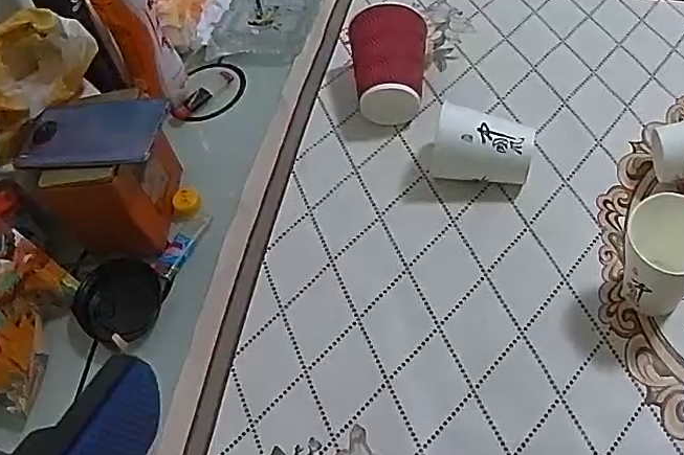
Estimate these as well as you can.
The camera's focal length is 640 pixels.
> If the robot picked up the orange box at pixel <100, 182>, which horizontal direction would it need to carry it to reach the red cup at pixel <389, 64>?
right
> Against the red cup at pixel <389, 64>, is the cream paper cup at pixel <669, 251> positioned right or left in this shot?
right
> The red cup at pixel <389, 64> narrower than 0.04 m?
no
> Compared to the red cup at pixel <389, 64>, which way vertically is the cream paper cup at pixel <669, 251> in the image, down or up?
down
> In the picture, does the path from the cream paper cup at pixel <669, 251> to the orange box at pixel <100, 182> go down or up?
up
